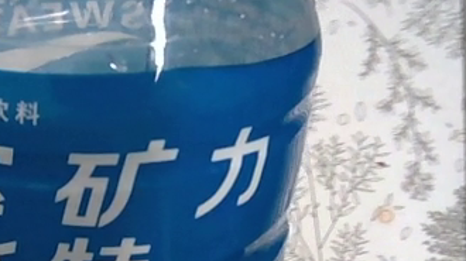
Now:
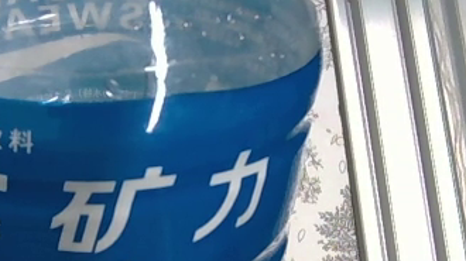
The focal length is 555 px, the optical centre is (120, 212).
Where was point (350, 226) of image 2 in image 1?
[462, 229]
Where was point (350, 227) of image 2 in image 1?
[462, 231]
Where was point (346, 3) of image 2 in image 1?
out of view
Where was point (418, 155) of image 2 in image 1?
out of view
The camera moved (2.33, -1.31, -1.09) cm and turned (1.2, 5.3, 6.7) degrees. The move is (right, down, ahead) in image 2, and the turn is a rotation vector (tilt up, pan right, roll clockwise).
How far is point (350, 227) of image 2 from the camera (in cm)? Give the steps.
Same point in image 1: (462, 231)
Lens distortion: small
With the camera's turn undone = (462, 231) rotated by (-1.2, -5.3, -6.7) degrees = (396, 206)
Parallax in x = 396 - 350 = 46 px
Pixels from centre = 396 - 120 = 276 px
Depth = (focal length × move right - pixels from centre × move ahead) / parallax = (555 × 2.33 - 276 × (-1.09)) / 46 = (1293.15 - (-300.84)) / 46 = 1593.99 / 46 = 34.7 cm
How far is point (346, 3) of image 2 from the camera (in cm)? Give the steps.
Same point in image 1: out of view, so can't triangulate
Depth ≈ 36.3 cm
